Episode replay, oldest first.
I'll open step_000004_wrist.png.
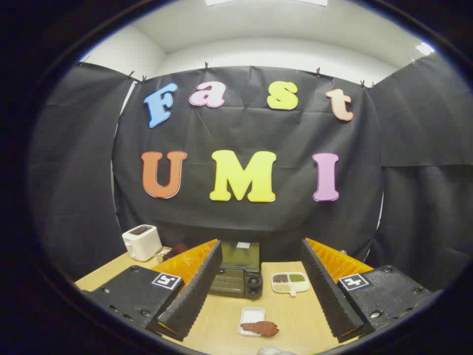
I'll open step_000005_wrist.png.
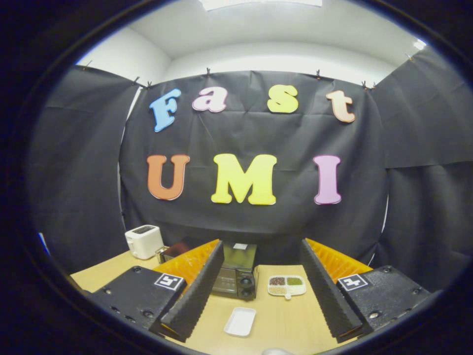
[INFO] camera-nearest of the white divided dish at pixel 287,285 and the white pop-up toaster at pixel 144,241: The white divided dish.
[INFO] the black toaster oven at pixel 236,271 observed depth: 39 cm.
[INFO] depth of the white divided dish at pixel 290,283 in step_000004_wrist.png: 49 cm.
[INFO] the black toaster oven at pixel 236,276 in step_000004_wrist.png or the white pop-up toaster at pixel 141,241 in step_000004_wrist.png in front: The black toaster oven.
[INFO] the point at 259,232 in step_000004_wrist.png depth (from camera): 78 cm.
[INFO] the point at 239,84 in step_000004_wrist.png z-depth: 86 cm.
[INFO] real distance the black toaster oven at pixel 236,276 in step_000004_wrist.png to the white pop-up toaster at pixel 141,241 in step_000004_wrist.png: 50 cm.
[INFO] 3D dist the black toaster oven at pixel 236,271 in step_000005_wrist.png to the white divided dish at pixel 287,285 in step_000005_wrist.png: 28 cm.
